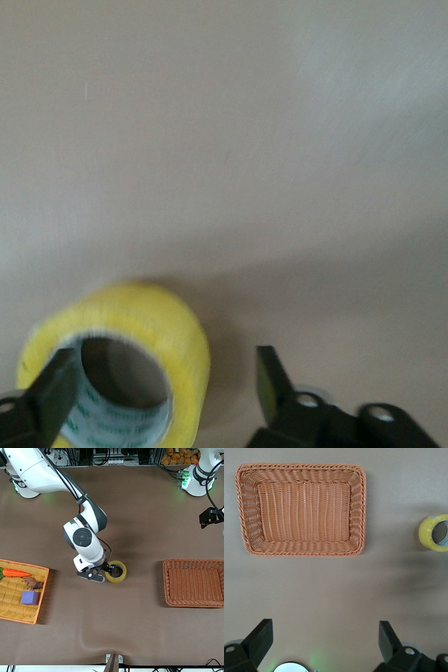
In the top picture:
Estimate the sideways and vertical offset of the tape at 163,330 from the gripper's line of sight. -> 3 millimeters to the left; 5 millimeters up
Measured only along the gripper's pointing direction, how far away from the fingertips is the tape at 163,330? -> 17 millimeters
